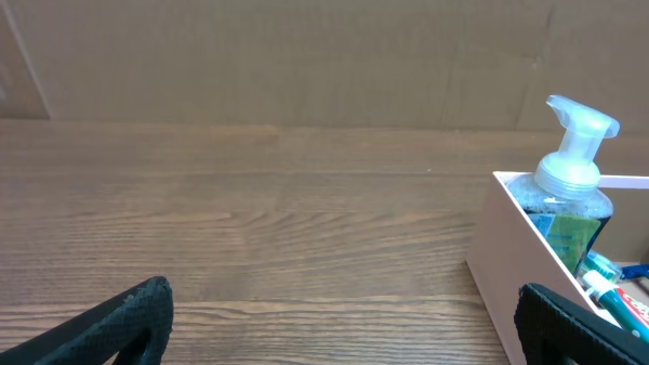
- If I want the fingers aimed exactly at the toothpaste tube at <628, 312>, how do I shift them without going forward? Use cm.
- Jog 23 cm to the right and 15 cm down.
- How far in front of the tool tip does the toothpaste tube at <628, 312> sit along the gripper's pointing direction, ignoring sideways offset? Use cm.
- About 13 cm, forward only.
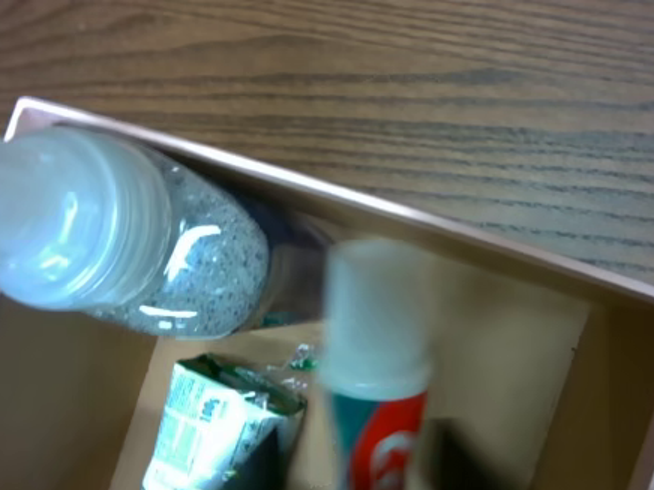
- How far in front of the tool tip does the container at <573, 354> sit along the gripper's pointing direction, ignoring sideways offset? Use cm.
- About 9 cm, forward only.
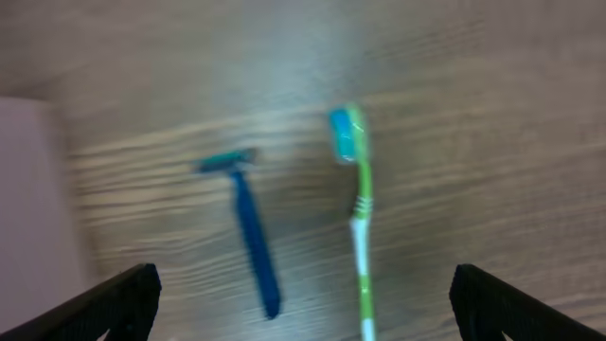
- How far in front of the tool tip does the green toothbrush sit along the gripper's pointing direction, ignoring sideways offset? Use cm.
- About 12 cm, forward only.
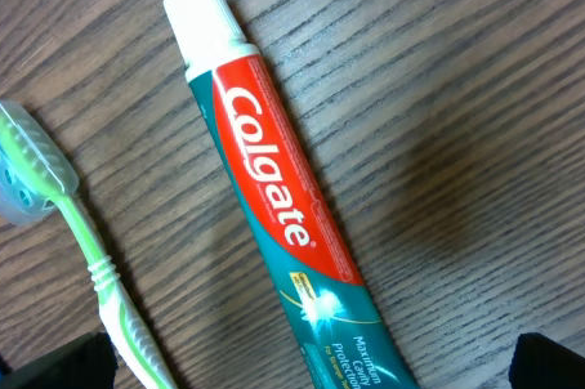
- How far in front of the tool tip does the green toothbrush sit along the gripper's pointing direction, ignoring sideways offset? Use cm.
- About 5 cm, forward only.
